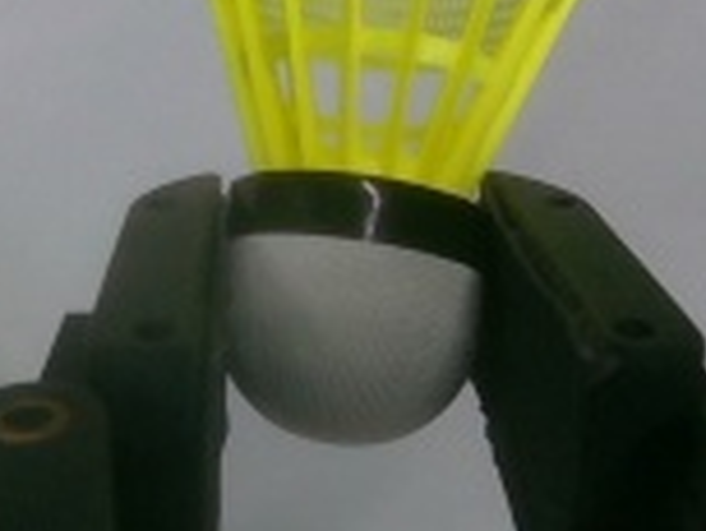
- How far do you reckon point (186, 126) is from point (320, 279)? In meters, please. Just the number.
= 0.260
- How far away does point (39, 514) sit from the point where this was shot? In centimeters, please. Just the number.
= 6.1
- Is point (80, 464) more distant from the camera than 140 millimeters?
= Nope.
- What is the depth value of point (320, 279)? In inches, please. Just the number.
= 3.7
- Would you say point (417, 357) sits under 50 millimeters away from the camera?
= Nope.
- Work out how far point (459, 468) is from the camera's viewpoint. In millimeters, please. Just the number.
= 360
